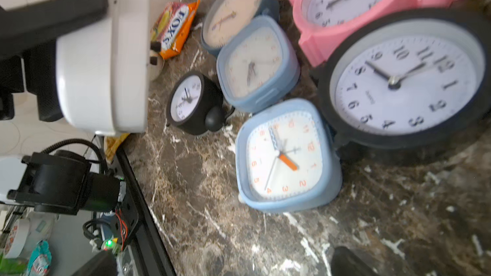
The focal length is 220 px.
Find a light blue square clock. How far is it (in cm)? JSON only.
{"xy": [286, 159], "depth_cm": 20.1}
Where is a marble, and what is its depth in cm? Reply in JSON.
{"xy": [436, 220], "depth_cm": 14.8}
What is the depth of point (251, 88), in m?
0.259
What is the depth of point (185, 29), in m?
0.465
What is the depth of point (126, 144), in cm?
50.3
